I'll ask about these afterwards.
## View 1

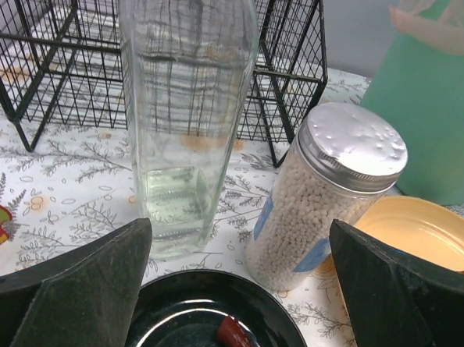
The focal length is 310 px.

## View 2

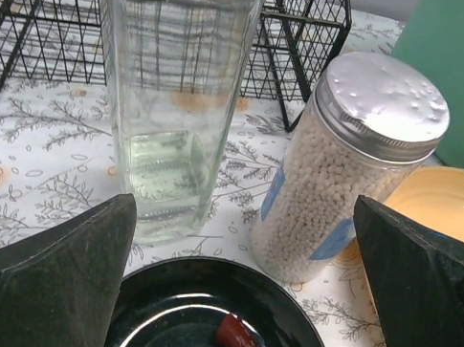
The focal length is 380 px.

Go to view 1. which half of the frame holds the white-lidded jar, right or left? right
